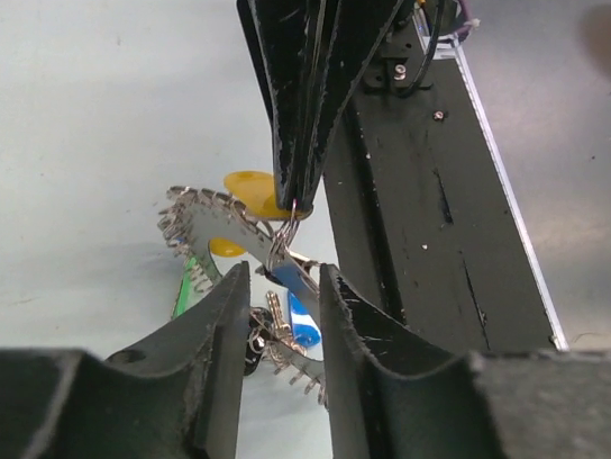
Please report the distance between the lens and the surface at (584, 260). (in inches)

15.2 inches.

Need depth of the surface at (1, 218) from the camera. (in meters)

0.310 meters.

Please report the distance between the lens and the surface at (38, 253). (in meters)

0.306 meters.

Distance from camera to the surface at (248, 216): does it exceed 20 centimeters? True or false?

False.

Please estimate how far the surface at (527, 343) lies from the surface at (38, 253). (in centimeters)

37.2 centimeters.

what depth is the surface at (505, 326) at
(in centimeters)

34.8 centimeters.

